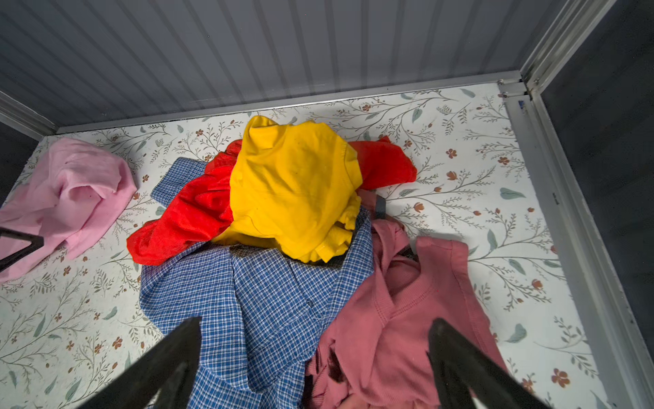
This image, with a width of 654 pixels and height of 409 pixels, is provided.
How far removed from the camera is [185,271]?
0.995ft

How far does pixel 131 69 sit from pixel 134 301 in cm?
44.0

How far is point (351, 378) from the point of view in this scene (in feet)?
0.760

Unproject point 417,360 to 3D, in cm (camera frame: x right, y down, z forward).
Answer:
(9.9, 14.5, 22.1)

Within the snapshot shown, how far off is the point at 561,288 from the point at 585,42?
34.9cm

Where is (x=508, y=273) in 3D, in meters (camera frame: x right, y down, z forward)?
(0.255, 0.092, 0.303)

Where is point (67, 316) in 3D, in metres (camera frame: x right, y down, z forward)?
(-0.443, 0.196, 0.408)

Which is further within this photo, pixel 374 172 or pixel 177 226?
pixel 374 172

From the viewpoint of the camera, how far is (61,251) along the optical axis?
469 mm

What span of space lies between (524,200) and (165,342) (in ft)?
1.438

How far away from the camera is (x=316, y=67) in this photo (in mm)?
460

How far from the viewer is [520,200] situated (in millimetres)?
333

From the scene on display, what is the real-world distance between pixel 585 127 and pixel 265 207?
495 millimetres

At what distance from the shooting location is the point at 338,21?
0.384 meters

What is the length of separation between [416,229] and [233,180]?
0.888 ft

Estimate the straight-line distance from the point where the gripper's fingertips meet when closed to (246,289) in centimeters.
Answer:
19.4

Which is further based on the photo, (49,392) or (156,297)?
(49,392)

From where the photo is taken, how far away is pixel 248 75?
19.16 inches

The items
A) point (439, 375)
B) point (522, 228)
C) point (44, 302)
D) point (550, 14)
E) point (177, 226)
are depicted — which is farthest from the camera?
point (44, 302)

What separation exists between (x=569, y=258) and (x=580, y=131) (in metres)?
0.193

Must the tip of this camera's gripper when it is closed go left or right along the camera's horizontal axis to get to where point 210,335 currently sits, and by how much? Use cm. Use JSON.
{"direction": "left", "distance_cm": 11.2}

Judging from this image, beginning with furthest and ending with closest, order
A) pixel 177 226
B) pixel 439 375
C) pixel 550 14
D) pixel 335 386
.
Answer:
1. pixel 550 14
2. pixel 177 226
3. pixel 335 386
4. pixel 439 375

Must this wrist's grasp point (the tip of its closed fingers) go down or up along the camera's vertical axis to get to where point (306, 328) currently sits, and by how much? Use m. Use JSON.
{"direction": "down", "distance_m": 0.089}

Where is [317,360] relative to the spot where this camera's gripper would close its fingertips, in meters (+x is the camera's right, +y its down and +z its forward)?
(0.003, 0.125, 0.172)

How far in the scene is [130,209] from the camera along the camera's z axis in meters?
0.475

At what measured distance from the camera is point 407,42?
407mm

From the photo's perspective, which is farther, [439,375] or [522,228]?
[522,228]
